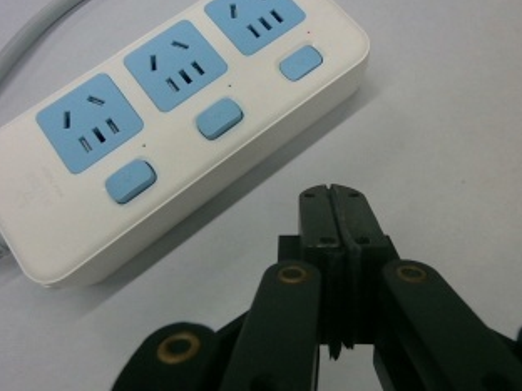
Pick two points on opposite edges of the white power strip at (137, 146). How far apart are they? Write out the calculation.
Real size ≈ 16.5 cm
Endpoints: (4, 234), (343, 11)
Apparent size = sqrt((343 - 4)^2 + (234 - 11)^2) = 406 px
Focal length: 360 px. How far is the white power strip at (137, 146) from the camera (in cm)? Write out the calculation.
Depth = focal length * real size / apparent size = 360 * 16.5 / 406 = 14.6 cm
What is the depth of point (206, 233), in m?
0.165
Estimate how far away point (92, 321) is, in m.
0.154
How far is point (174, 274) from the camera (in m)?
0.160
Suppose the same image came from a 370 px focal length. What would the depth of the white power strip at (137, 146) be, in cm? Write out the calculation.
Depth = focal length * real size / apparent size = 370 * 16.5 / 406 = 15.0 cm
